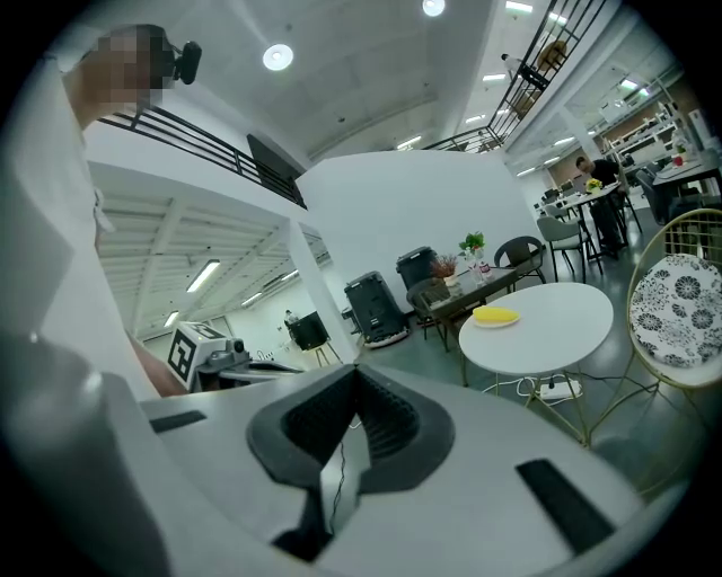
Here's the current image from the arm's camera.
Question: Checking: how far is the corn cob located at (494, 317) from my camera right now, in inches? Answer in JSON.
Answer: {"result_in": 19.3}

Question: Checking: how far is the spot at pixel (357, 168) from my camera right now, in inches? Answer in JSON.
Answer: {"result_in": 117.8}

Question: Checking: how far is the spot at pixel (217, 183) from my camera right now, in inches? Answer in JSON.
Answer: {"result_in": 51.6}

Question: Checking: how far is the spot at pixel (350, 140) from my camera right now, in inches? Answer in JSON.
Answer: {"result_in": 178.6}

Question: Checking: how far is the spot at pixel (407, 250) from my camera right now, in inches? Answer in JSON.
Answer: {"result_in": 112.5}

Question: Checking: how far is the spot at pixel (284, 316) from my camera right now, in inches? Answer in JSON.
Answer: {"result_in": 192.7}

